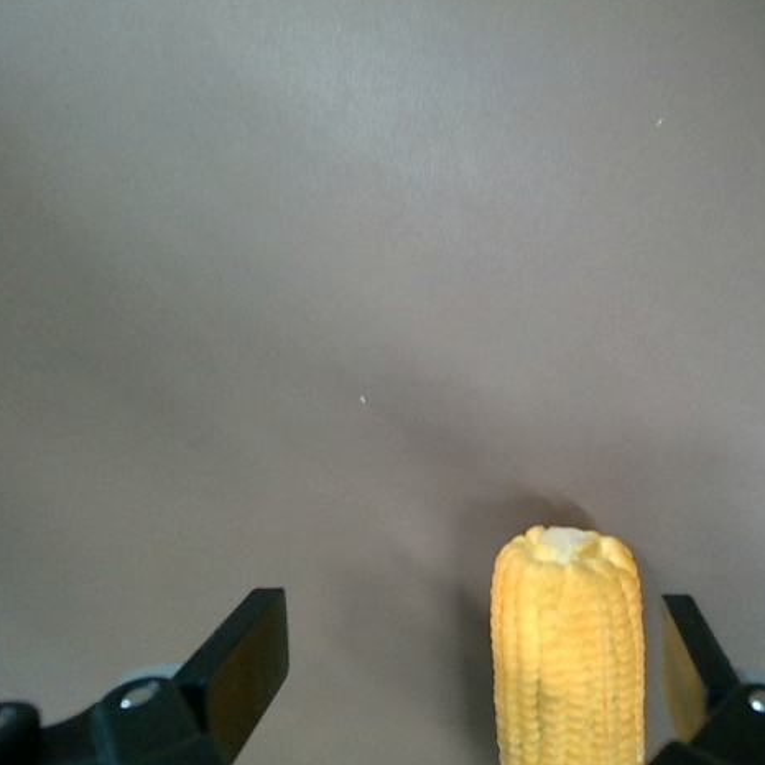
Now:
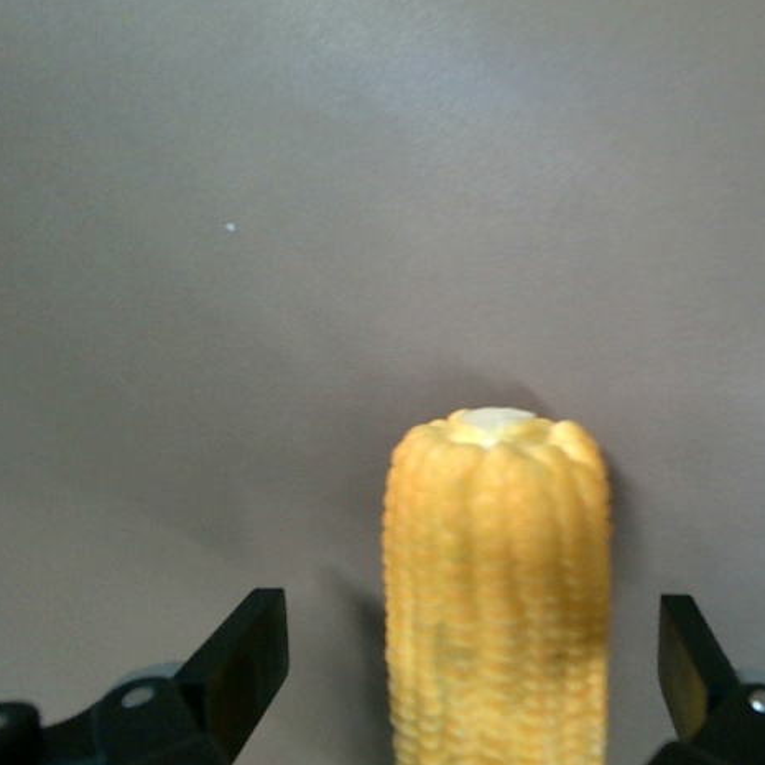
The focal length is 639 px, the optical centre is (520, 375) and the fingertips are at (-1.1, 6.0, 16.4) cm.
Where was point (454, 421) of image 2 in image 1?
[534, 539]
